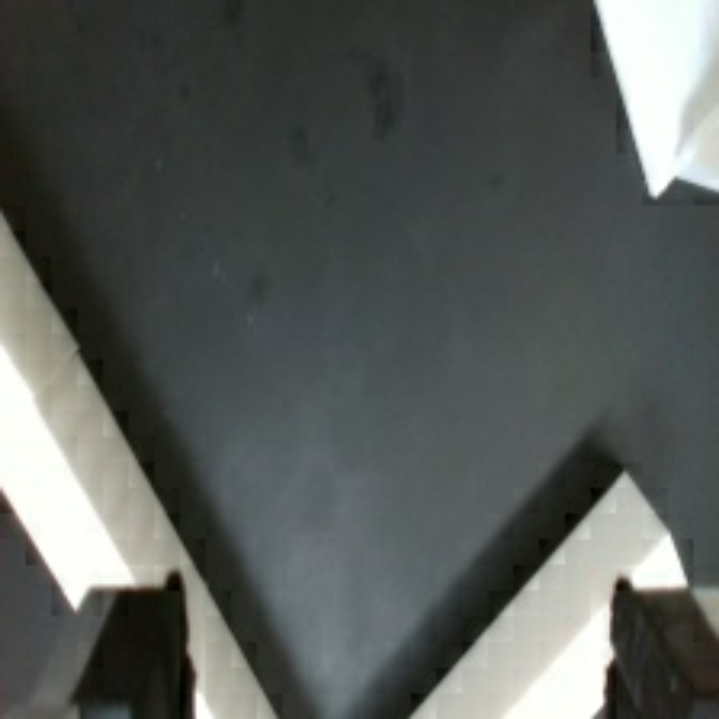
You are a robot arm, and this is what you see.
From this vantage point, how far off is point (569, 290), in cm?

19.4 cm.

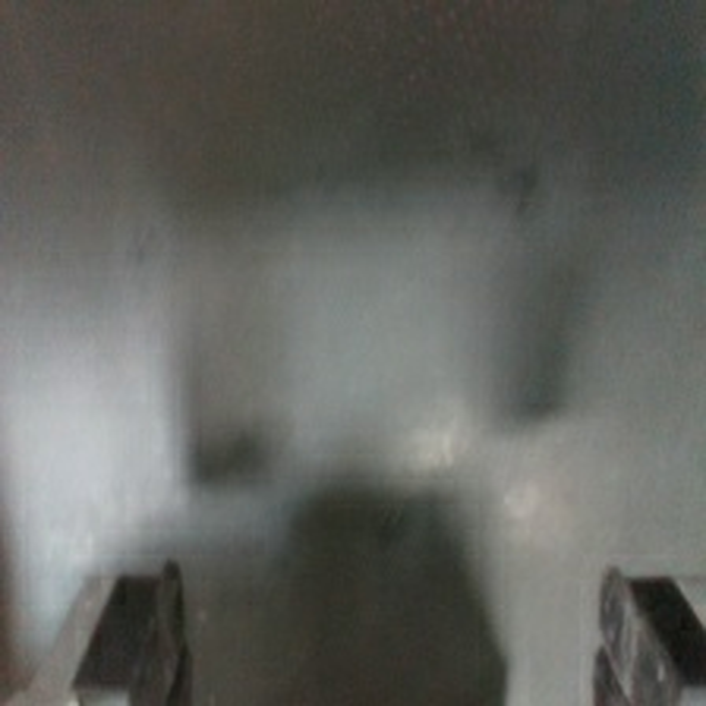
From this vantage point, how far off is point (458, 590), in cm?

10.8 cm.

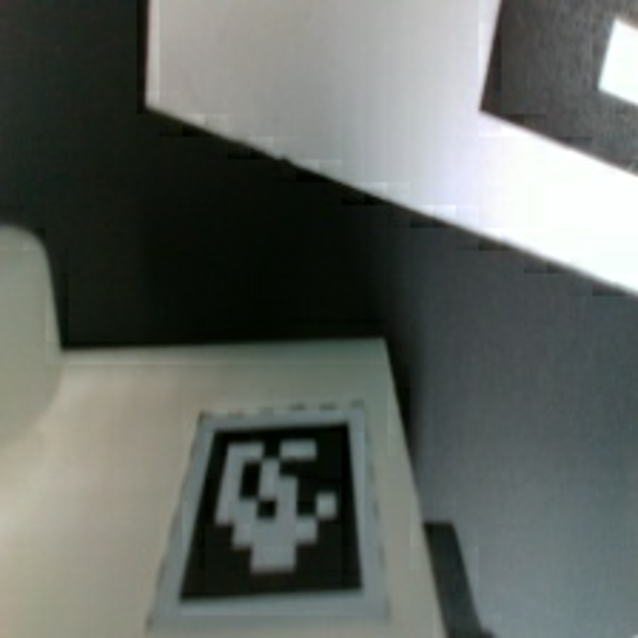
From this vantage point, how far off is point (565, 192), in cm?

7.7 cm.

